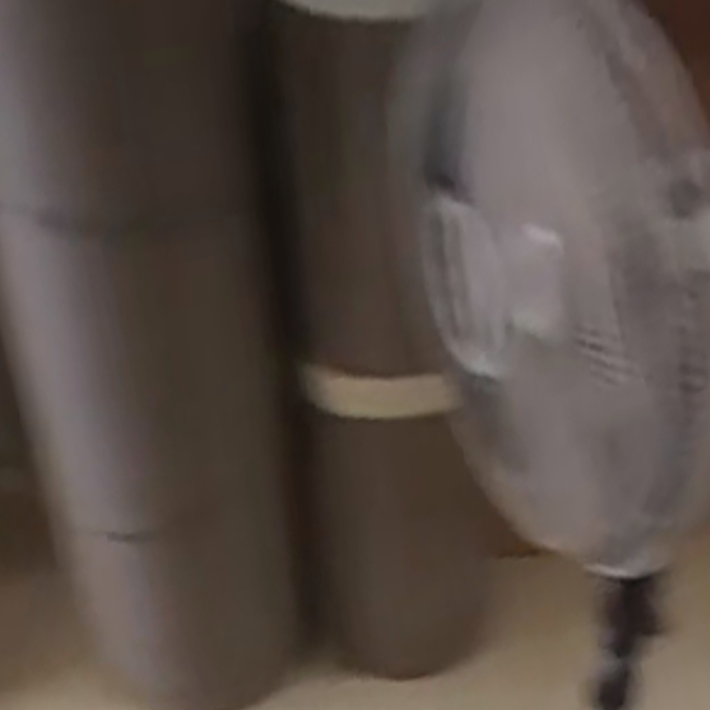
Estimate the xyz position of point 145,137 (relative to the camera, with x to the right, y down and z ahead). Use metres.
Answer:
(-0.172, -0.176, 1.196)

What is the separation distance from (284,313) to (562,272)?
0.674m

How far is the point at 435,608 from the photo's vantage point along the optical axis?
1.938 meters

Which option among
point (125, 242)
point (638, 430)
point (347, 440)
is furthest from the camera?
point (347, 440)

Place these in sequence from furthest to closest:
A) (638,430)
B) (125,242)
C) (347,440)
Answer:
1. (347,440)
2. (125,242)
3. (638,430)

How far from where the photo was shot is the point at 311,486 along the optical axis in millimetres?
1799

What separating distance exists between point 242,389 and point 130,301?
9.49 inches

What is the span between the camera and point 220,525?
1.754 meters

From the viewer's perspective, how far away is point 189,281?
4.740ft

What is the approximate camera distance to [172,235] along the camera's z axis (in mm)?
1370

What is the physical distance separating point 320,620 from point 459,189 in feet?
3.501

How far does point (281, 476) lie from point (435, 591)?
1.046 ft

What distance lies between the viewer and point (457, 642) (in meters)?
1.974

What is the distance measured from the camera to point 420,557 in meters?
1.920

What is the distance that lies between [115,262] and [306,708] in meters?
0.758

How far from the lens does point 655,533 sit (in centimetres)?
88.0

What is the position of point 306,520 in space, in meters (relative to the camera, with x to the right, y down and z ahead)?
(-0.063, 0.214, 1.824)

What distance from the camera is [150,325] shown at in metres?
1.470

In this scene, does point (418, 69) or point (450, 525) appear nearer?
point (418, 69)

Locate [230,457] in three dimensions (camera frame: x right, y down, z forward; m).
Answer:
(-0.148, 0.122, 1.693)

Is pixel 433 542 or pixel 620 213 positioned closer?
pixel 620 213

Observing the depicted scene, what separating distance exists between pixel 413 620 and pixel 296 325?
1.701 feet

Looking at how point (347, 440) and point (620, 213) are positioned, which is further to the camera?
point (347, 440)
